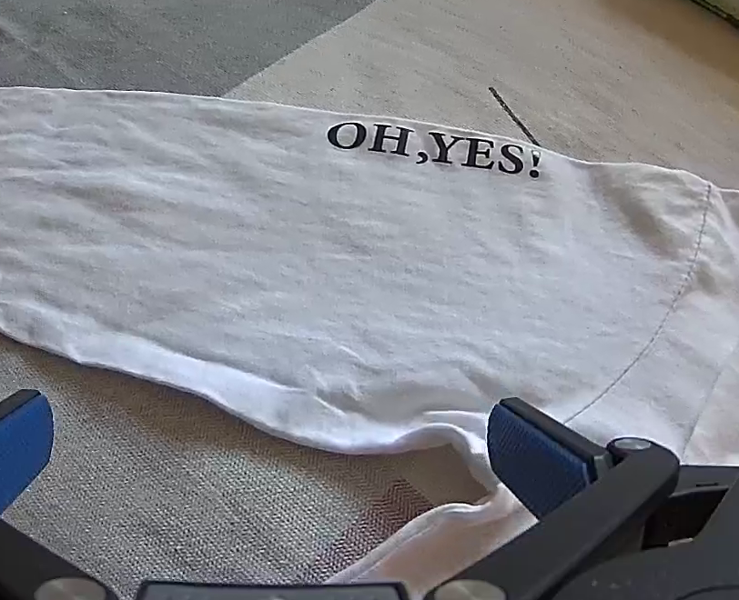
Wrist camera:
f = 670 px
Relative to the camera, is pixel [532, 9] farther off than pixel [308, 493]? (yes/no) Answer: Yes.
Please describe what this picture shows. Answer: A white garment with a sleeve printed "OH,YES!" in black lies on a grey and beige patterned fabric, with a black gripper bearing blue pads in the foreground.
Is the distance from the camera to pixel [127, 517] smaller than the distance from the camera to the sleeve located at [206, 256]? (yes/no) Answer: Yes.
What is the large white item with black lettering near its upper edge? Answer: It is the sleeve of a white garment.
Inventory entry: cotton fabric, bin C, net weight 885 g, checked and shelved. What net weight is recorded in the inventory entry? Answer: 885 g
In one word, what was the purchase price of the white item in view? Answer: Unknown
In terms of depth, which comes first from the camera: pixel [558, 438] or pixel [278, 92]? Answer: Pixel [558, 438].
What distance is pixel [313, 183] from the camera at? Answer: 0.268 metres.
